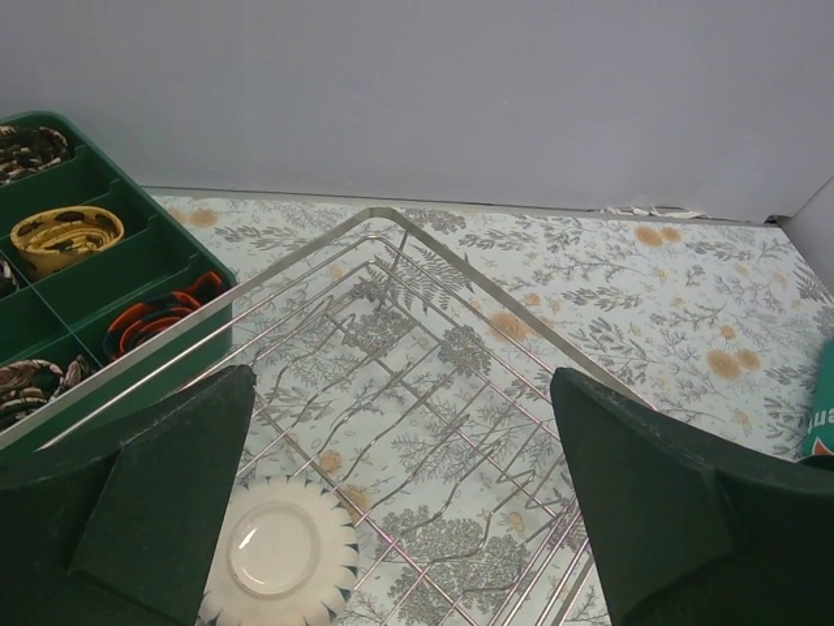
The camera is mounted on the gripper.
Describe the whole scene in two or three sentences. A wire rack stands on a surface with a pale floral pattern, with a round white dish with dark triangular marks around its rim at the lower left. On the left is a green divided tray holding coiled strips of patterned material, and a teal object is partly visible at the right edge. Two dark gripper fingers reach in from the bottom, and a plain grey wall is behind.
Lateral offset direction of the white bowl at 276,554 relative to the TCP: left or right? Left
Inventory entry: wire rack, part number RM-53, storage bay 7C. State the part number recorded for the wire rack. The wire rack's part number is RM-53.
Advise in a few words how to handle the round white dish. Grip the rim gently; avoid knocking it.
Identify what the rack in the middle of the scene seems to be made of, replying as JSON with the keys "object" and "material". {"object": "rack", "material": "metal wire"}
